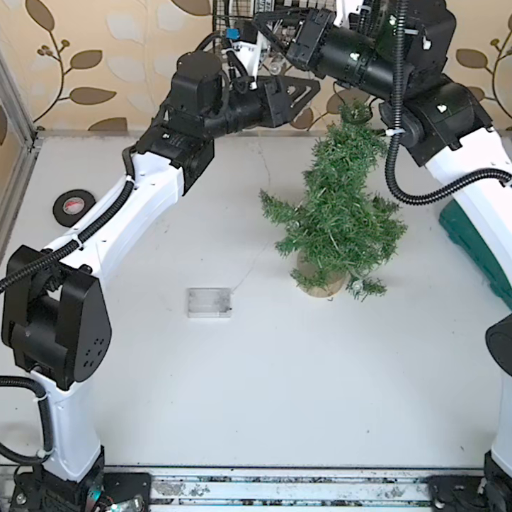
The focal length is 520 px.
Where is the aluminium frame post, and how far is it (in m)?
(10, 116), 1.202 m
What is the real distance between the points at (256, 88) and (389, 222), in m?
0.299
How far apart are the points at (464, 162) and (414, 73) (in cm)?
10.2
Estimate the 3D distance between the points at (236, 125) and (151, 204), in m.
0.184
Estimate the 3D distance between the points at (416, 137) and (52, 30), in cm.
82.1
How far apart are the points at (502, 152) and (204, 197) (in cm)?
51.0
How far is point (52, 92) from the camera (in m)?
1.193
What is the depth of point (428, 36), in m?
0.492
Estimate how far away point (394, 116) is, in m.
0.539
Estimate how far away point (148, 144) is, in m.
0.638
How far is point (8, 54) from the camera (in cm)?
110.9
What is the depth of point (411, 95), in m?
0.553
